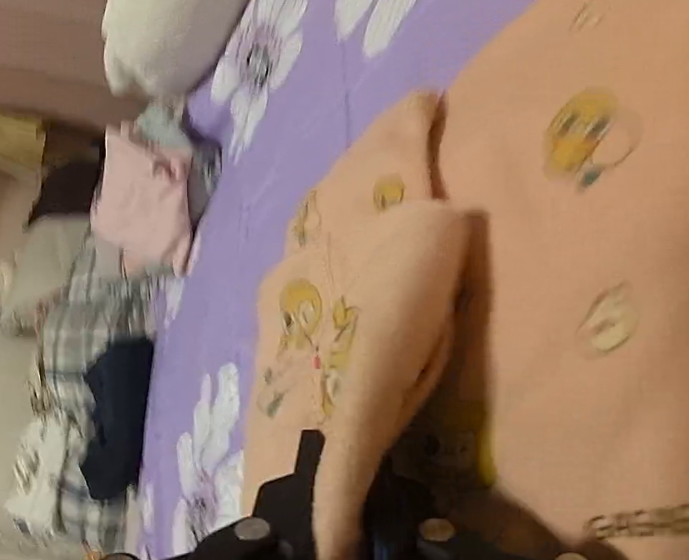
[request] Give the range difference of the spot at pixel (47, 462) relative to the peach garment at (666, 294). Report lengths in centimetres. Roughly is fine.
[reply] 75
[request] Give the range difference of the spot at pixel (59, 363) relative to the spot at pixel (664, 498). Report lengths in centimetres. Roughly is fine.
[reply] 89
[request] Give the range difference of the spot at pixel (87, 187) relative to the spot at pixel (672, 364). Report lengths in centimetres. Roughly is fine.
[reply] 130
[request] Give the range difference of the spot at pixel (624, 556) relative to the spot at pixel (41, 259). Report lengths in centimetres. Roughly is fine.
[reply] -121
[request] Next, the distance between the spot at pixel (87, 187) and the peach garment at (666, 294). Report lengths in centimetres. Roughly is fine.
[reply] 166
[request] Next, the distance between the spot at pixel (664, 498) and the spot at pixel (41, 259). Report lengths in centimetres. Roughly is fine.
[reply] 164
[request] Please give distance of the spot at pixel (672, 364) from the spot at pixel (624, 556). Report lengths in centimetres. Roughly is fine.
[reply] 4
